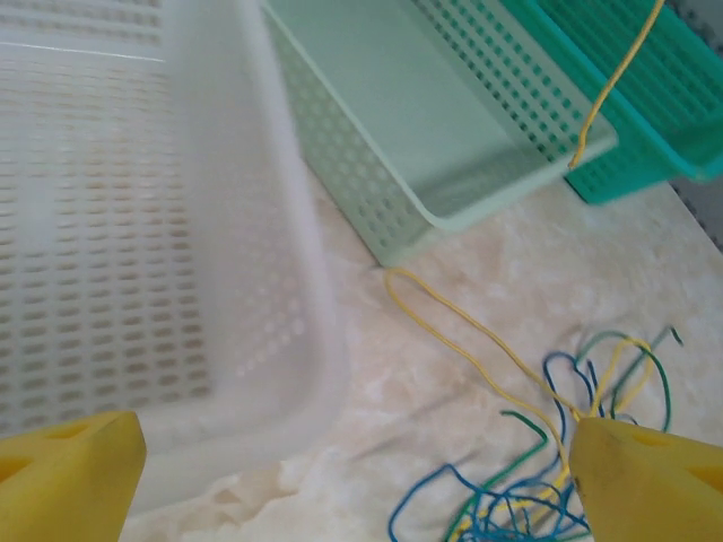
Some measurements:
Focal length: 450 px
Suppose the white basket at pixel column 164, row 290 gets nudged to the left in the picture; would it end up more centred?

no

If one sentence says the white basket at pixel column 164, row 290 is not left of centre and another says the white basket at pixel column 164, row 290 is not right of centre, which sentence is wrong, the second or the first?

the first

